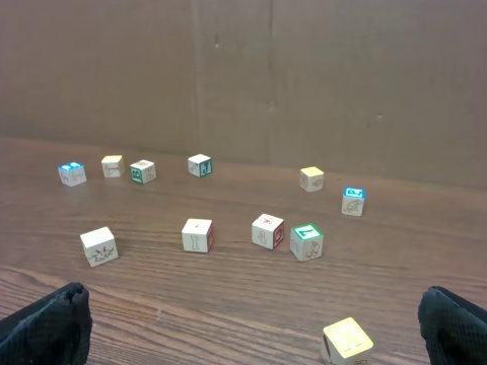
Query: From the wrist camera, does the pale cube at x=99, y=247 show up left or right of the gripper?
Result: left
Query: Estimate how much forward motion is left before the fingertips draw level with the pale cube at x=99, y=247.
Result: 23.5 cm
